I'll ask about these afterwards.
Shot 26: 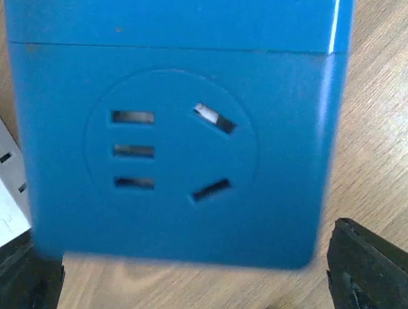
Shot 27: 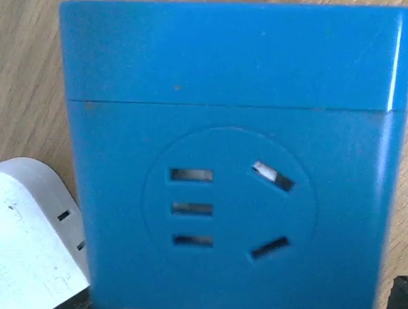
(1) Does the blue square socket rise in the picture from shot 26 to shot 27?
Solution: no
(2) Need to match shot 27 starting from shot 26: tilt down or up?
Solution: up
